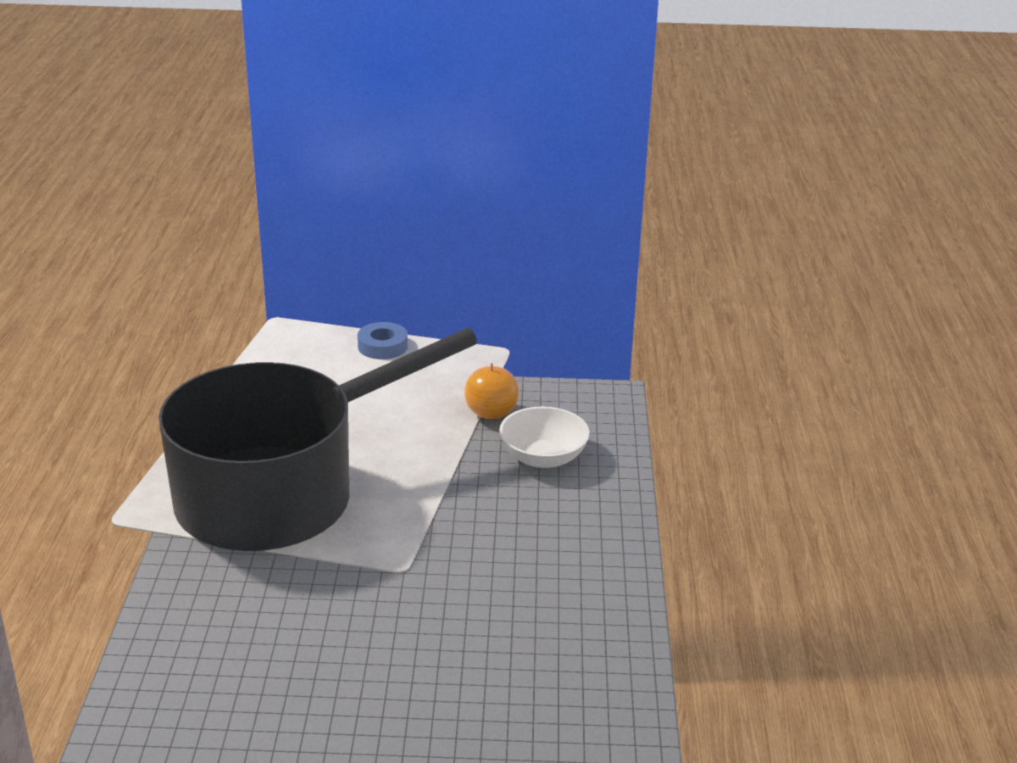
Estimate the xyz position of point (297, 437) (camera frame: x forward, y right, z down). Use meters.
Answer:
(1.630, -0.245, 0.064)

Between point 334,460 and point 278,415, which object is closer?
point 334,460

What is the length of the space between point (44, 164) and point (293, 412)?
3.249 meters

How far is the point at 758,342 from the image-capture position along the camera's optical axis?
362.7cm

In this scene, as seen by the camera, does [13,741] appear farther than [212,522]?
Yes

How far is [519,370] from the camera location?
7.238 feet

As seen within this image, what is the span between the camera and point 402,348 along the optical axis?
183.1cm

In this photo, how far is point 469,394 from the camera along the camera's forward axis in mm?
1683

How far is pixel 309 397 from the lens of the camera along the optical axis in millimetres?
1594

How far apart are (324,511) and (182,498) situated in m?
0.149

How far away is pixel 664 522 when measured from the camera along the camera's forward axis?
9.717 ft

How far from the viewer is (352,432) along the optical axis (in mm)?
1677

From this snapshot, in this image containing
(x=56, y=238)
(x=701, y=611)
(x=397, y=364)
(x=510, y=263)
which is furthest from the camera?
(x=56, y=238)

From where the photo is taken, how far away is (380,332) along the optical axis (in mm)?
1859

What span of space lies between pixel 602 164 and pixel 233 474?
2.725 feet

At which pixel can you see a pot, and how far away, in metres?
(266,429), 1.629 metres

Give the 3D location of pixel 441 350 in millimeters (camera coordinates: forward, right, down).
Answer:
(1584, -76, -35)

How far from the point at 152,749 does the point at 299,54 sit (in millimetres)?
1052
